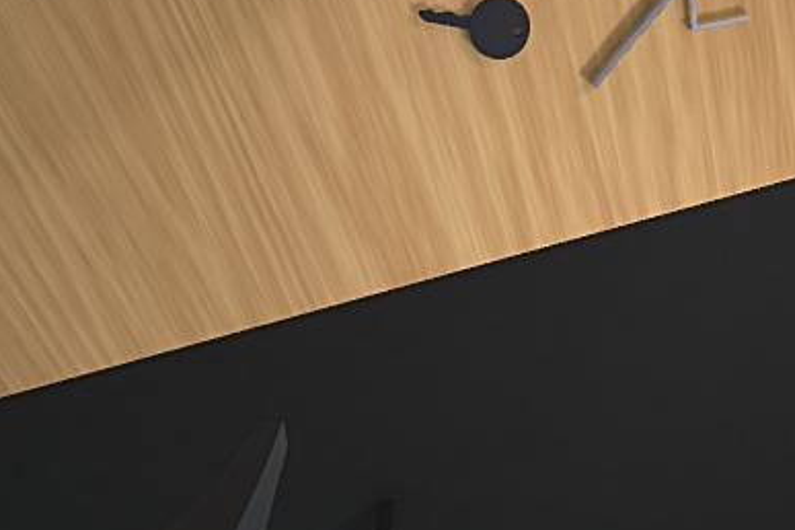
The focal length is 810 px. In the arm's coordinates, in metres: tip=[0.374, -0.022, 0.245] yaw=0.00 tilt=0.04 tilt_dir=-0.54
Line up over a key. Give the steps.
Key: at (489, 25)
Going straight down, the gripper lands at: (477, 41)
Gap right in the picture ≈ 0.006 m
Gap up in the picture ≈ 0.006 m
Picture right, in the arm's axes = (cos(yaw), sin(yaw)) = (cos(0.00), sin(0.00)) = (1.000, 0.000)
Picture up, in the arm's axes = (-sin(yaw), cos(yaw)) = (0.000, 1.000)
Move = gap right * picture right + gap up * picture up = 0.006 * (1.000, 0.000) + 0.006 * (0.000, 1.000) = (0.006, 0.006) m
Target = tip + move = (0.374, -0.022) + (0.006, 0.006) = (0.380, -0.016) m
Distance to move = sqrt(0.006^2 + 0.006^2) = 0.008 m
Lined up before the move (within 0.02 m)? 0.008 < 0.02, so yes
